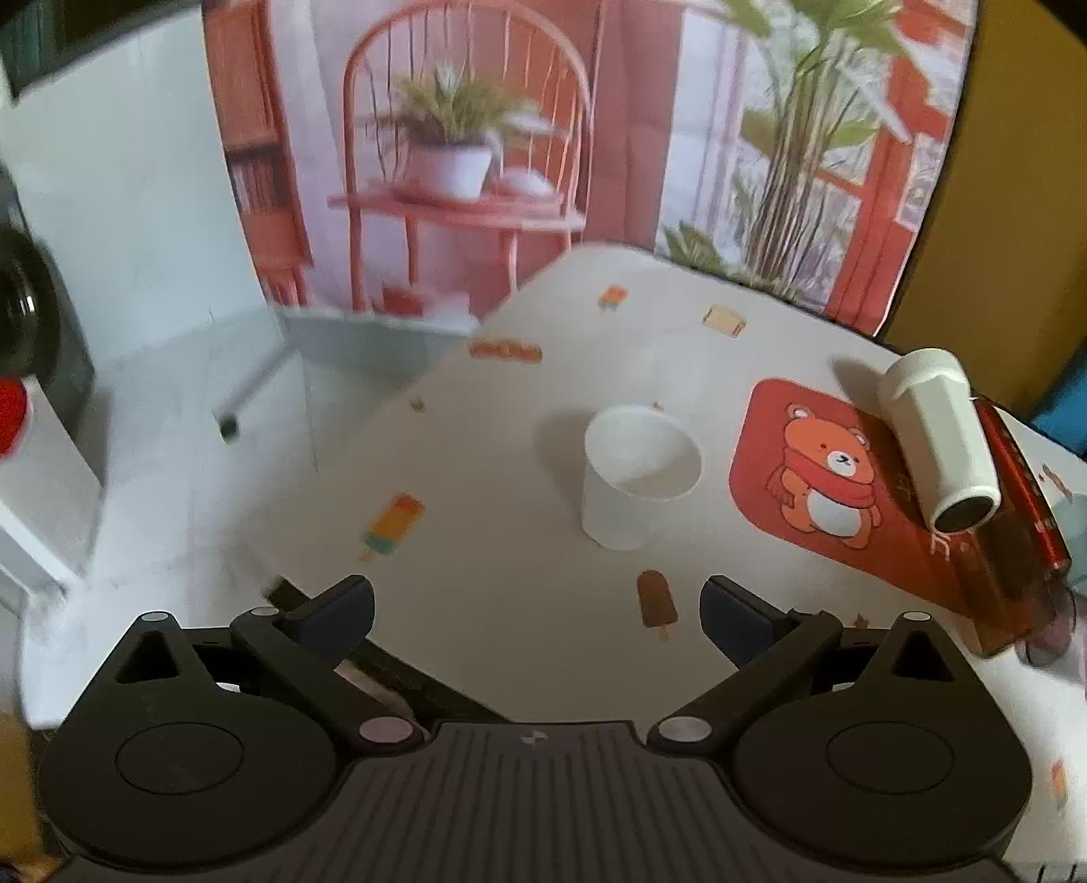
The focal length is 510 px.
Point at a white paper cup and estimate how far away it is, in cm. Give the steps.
Location: (643, 461)
Edge pixels: (640, 547), (645, 407)
Size in the image = sqrt((645 - 640)^2 + (547 - 407)^2) = 140 px
True size: about 8.1 cm
Distance = focal length * true size / size in the image = 510 * 8.1 / 140 = 29.5 cm
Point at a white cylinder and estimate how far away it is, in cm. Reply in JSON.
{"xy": [926, 403], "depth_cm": 30.7}
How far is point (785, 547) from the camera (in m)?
0.30
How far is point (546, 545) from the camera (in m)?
0.30
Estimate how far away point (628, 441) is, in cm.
28.9
